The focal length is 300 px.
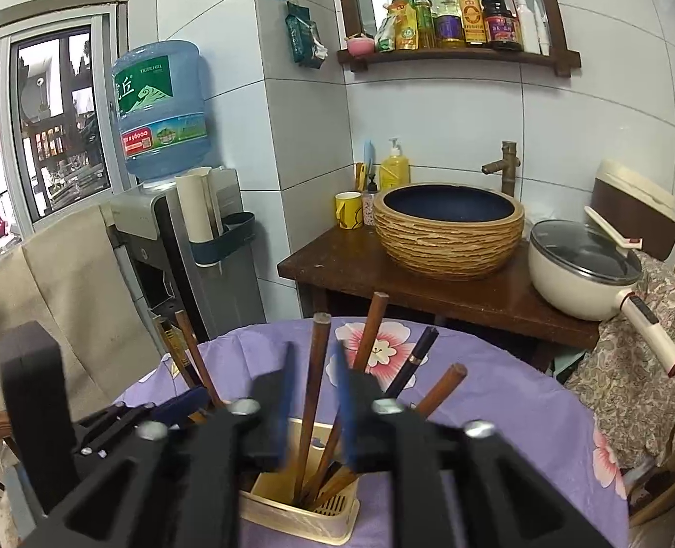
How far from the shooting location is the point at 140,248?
731mm

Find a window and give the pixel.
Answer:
[17, 135]

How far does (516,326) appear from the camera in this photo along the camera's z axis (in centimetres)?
50.6

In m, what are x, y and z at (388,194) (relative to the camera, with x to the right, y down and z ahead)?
(0.135, -0.208, 0.766)

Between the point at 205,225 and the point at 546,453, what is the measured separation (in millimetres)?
764

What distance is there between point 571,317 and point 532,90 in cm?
64.0

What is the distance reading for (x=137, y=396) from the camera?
384mm

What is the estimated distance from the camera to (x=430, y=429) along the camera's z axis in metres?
0.071

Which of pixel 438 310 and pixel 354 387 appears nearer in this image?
pixel 354 387

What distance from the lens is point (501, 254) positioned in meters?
0.577

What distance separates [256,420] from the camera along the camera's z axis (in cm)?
7.3

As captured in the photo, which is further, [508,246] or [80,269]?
[80,269]

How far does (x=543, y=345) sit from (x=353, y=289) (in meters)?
0.453

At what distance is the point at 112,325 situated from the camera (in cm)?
81.9

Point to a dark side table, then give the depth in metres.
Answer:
[414, 278], 0.665 metres

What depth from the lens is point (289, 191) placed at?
783 mm

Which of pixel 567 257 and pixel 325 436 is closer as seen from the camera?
pixel 325 436

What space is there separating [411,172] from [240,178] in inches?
21.70

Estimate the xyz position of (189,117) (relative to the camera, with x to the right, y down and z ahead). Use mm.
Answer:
(-376, -409, 636)
